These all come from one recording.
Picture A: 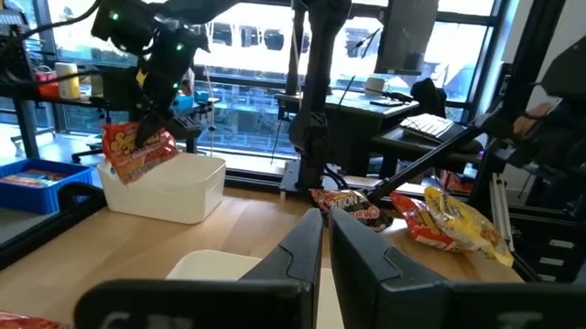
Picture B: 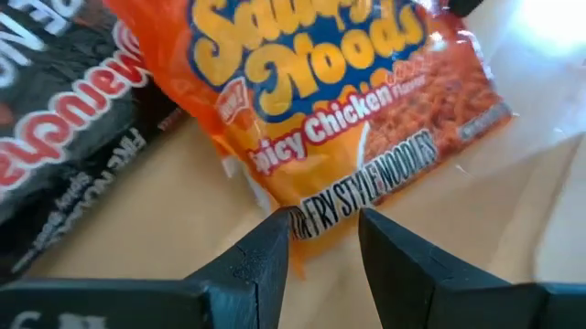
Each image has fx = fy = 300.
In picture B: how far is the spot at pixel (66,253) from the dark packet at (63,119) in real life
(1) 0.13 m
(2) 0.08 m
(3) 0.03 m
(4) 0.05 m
(4)
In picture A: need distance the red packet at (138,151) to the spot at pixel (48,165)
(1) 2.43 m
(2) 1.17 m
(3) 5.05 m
(1)
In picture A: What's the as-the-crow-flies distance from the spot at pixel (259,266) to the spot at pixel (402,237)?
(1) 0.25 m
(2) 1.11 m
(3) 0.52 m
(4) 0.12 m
(3)
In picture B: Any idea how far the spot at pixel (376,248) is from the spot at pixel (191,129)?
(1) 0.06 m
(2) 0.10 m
(2)
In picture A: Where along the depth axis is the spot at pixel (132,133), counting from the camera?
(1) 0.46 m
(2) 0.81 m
(1)
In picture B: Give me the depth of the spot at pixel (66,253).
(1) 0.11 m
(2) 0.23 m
(1)
